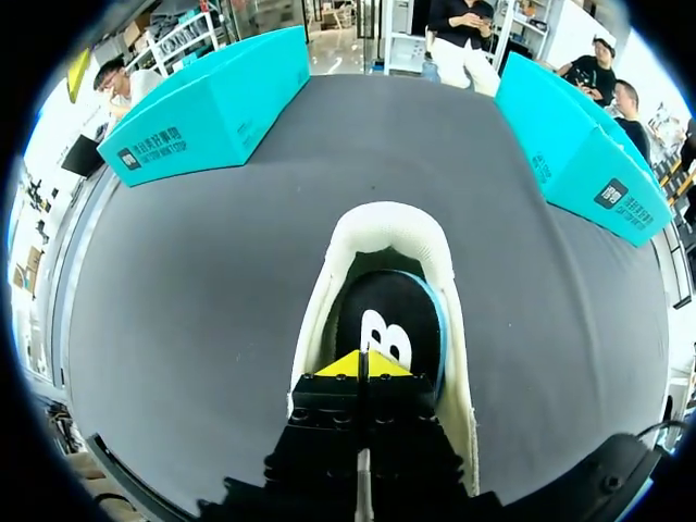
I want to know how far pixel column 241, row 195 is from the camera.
9.0 inches
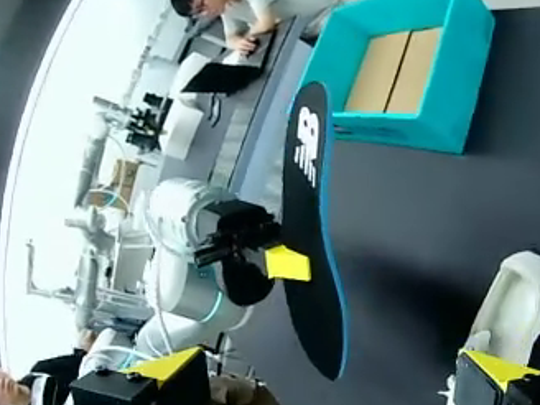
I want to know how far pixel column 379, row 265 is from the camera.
23.8 inches
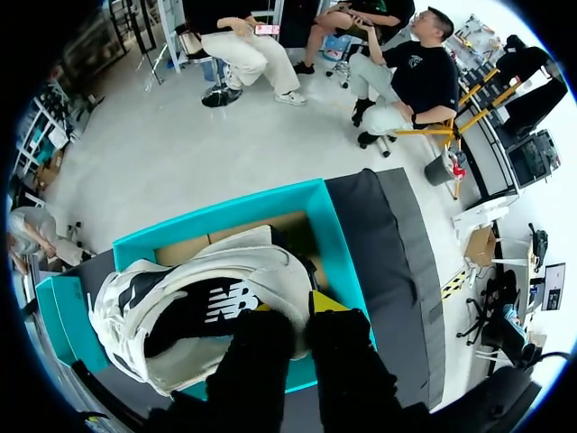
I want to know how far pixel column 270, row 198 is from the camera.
10.7 inches
